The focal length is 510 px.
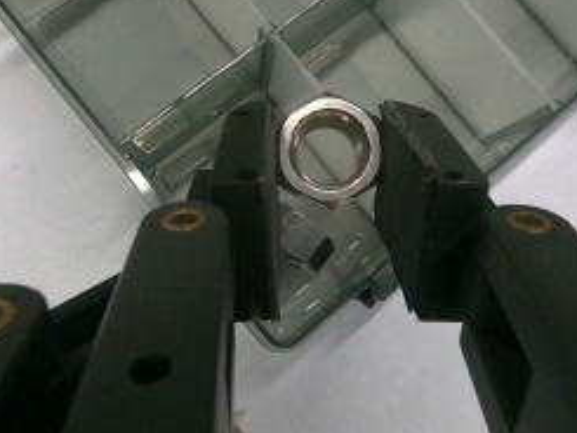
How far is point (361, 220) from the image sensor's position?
17.0 centimetres

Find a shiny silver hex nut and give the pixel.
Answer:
(330,144)

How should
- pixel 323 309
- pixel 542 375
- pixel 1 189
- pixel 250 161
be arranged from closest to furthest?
1. pixel 542 375
2. pixel 250 161
3. pixel 323 309
4. pixel 1 189

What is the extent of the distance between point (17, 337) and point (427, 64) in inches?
6.00

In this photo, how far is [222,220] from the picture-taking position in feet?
0.26

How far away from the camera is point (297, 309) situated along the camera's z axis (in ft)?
0.54

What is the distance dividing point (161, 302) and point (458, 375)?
0.436 feet

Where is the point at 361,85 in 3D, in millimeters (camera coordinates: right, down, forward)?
(25, -45, 175)

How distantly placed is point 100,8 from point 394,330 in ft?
0.47

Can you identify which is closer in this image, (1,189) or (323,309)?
(323,309)

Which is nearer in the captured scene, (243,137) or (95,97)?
(243,137)

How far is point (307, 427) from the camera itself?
0.16 m

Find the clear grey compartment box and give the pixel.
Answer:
(436, 41)

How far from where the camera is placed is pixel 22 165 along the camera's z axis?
16.1cm

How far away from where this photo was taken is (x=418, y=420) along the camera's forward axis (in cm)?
16.5

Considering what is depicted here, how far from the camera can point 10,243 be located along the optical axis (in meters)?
0.16

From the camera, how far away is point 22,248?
15.8cm

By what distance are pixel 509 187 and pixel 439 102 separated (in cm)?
3.8

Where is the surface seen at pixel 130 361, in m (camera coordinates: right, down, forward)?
(-0.017, 0.015, 0.055)
